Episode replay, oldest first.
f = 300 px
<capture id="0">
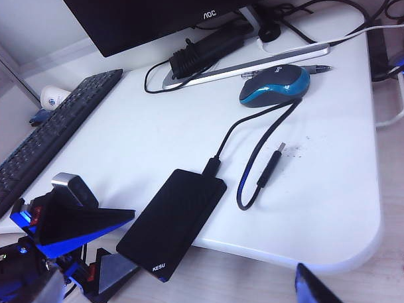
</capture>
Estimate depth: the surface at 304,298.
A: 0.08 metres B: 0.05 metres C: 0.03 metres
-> A: 0.08 metres
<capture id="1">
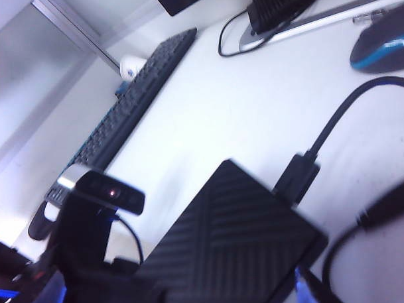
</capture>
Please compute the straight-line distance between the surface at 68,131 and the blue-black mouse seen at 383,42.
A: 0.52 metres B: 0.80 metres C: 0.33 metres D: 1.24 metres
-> B: 0.80 metres
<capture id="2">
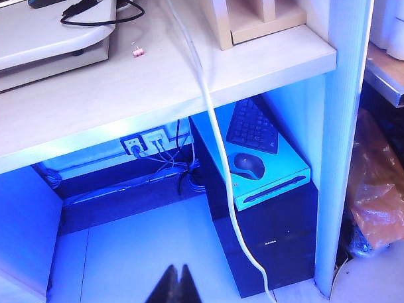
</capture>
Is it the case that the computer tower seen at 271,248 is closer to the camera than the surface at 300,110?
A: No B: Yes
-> A: No
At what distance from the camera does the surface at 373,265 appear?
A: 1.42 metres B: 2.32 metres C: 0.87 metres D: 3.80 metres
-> C: 0.87 metres
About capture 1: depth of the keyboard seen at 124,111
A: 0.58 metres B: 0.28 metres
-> A: 0.58 metres
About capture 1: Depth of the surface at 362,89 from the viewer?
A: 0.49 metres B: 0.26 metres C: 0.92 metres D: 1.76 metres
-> B: 0.26 metres
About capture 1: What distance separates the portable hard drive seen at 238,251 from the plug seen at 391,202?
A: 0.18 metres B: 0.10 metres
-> B: 0.10 metres
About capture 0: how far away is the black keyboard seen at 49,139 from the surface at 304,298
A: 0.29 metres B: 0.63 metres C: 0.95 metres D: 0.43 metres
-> B: 0.63 metres
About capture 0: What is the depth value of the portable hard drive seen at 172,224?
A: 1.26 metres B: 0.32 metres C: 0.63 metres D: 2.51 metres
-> B: 0.32 metres
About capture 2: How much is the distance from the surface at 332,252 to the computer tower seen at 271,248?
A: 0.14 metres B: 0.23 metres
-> A: 0.14 metres
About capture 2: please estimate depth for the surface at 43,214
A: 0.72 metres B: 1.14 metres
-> B: 1.14 metres
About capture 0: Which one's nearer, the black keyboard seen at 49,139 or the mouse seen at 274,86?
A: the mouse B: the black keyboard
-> A: the mouse
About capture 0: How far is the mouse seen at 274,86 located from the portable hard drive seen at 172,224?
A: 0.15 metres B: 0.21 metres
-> B: 0.21 metres
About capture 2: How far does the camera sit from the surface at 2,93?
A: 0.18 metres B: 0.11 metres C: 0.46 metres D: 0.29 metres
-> C: 0.46 metres
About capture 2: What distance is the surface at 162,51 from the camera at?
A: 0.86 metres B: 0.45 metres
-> B: 0.45 metres
